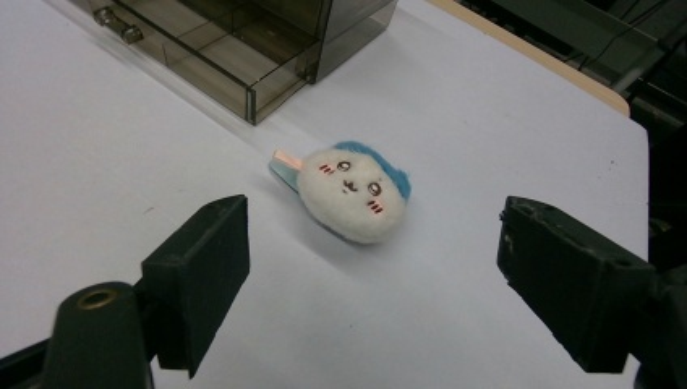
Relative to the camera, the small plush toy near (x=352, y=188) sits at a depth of 18.3 cm.
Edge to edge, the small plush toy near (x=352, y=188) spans 6.1 cm.
